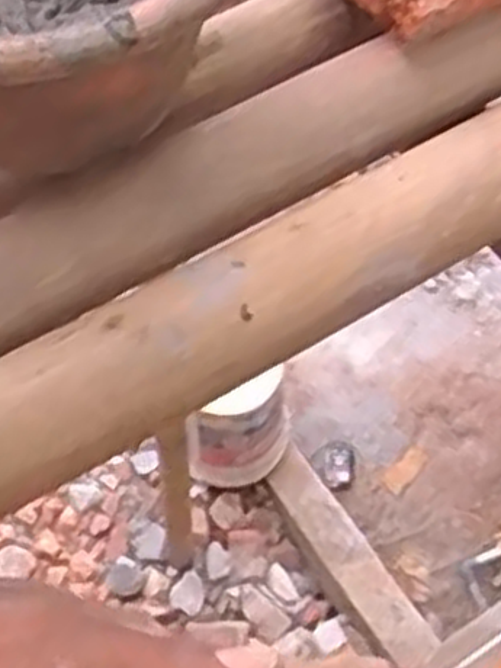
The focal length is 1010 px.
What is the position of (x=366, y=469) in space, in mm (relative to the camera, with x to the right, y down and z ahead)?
(308, 353, 2804)

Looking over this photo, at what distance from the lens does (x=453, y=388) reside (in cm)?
289.5

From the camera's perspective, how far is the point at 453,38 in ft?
1.79

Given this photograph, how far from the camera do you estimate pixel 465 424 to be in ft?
9.34

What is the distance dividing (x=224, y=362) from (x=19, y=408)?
9.6 centimetres

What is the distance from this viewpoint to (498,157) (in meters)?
0.52

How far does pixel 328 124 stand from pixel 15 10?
174 millimetres

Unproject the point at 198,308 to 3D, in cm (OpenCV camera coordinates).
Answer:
(-2.5, -1.3, 47.7)

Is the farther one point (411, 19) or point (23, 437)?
point (411, 19)

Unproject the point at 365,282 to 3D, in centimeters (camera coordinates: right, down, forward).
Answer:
(5.6, -2.6, 50.0)

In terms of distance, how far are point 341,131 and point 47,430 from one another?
8.62 inches

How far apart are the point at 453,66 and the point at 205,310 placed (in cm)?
20.3

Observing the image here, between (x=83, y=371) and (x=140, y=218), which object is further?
(x=140, y=218)

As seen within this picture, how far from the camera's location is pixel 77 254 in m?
0.49

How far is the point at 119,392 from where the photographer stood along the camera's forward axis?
1.504 ft

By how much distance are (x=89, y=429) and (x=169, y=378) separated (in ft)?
0.14

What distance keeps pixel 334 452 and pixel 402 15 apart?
2335 mm

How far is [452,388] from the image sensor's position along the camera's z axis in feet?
9.50

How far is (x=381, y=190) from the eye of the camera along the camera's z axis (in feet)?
1.65

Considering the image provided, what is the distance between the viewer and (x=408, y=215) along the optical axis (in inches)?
19.89

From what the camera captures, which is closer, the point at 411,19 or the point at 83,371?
the point at 83,371
